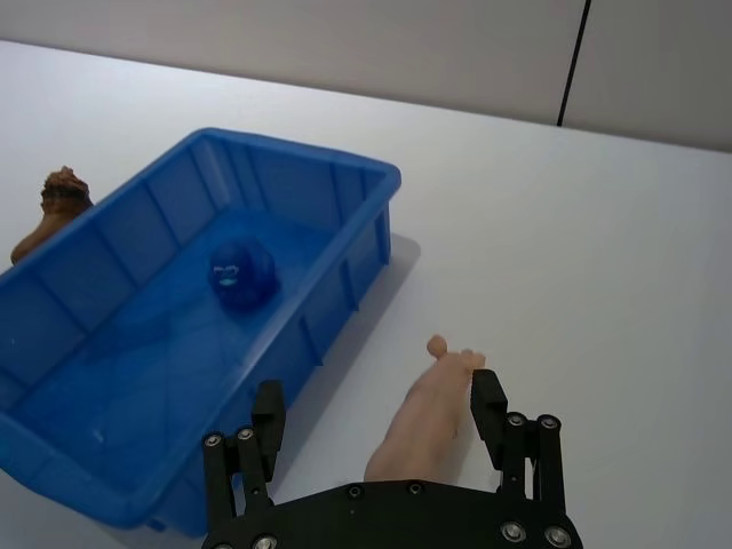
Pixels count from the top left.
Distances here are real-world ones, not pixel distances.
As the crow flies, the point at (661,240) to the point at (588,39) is 18.9 centimeters.
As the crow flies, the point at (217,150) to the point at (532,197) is 25.8 centimeters.
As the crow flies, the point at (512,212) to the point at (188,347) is 26.5 centimeters.
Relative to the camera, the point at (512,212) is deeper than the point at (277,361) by 13.2 centimeters.
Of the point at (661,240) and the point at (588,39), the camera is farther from the point at (588,39).
